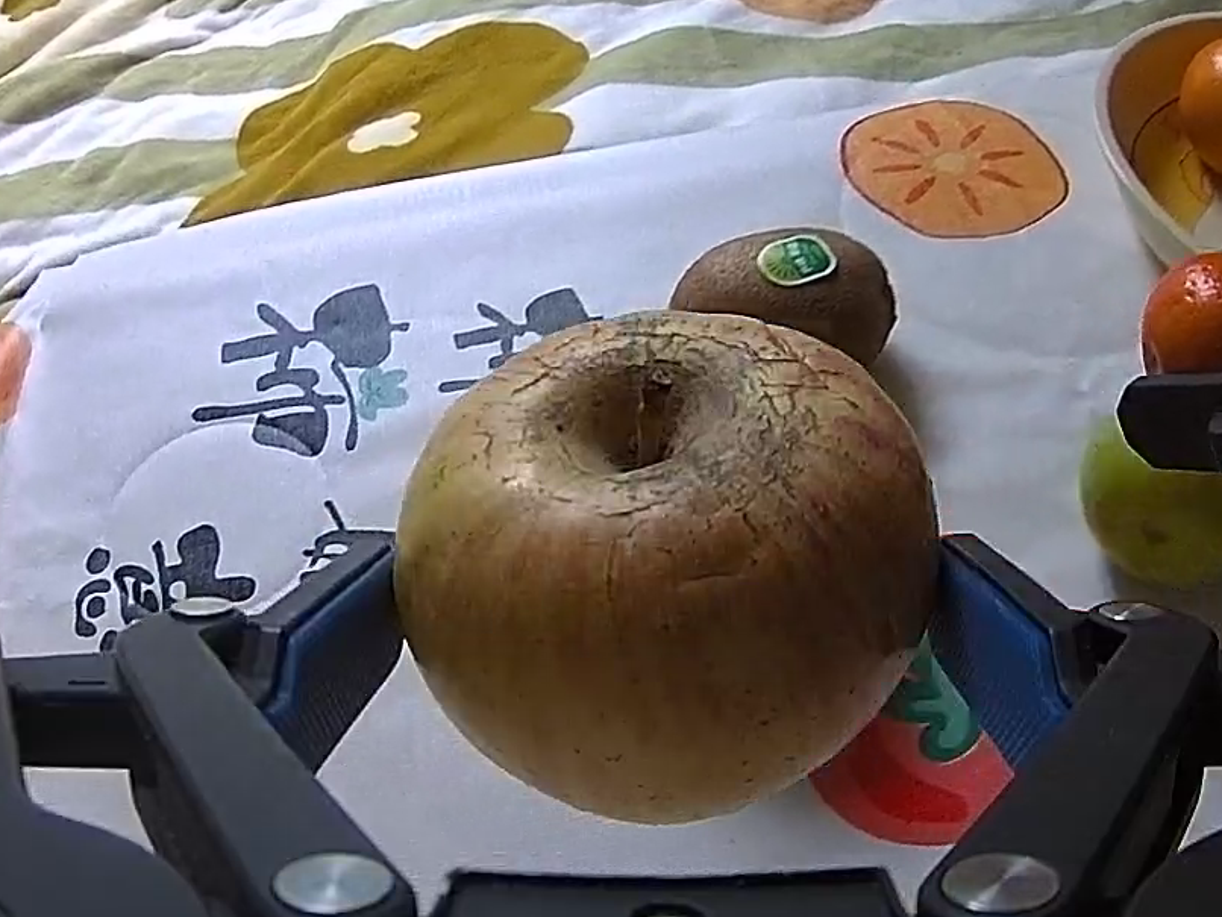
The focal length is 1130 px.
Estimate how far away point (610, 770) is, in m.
0.120
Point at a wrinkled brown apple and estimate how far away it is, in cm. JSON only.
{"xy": [666, 575], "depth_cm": 11.6}
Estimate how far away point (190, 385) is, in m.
0.338
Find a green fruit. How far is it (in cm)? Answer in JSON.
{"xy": [1171, 526], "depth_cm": 25.2}
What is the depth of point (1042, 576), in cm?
27.9
